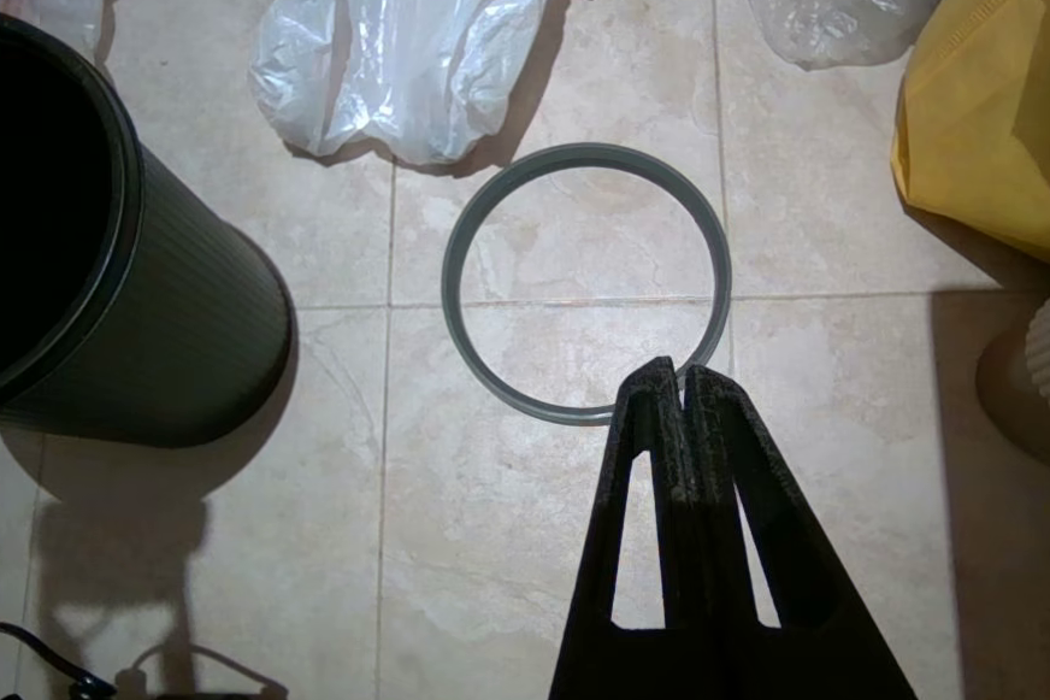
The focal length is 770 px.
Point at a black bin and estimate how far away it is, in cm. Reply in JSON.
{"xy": [16, 248], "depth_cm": 52.7}
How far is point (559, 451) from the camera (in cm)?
67.3
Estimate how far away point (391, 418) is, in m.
0.680
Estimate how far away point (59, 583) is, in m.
0.661
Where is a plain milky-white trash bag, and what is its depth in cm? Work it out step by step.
Location: (390, 58)
Opposite edges: (249, 73), (519, 73)
Apparent size = 519 - 249 = 270 px
Actual size ≈ 23.0 cm
Depth = focal length * actual size / apparent size = 770 * 23.0 / 270 = 65.6 cm
